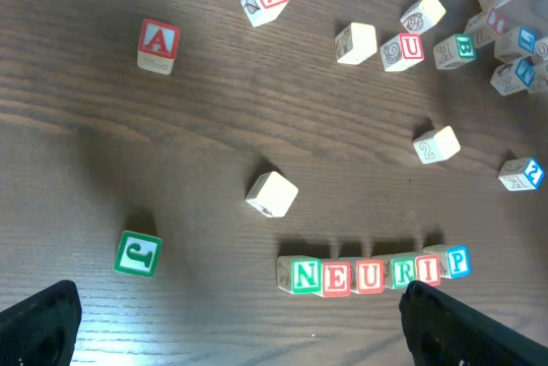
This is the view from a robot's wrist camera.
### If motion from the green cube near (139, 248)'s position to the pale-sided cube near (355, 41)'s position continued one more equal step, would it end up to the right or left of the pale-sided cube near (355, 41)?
right

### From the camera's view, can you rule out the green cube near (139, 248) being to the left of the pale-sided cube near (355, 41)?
no

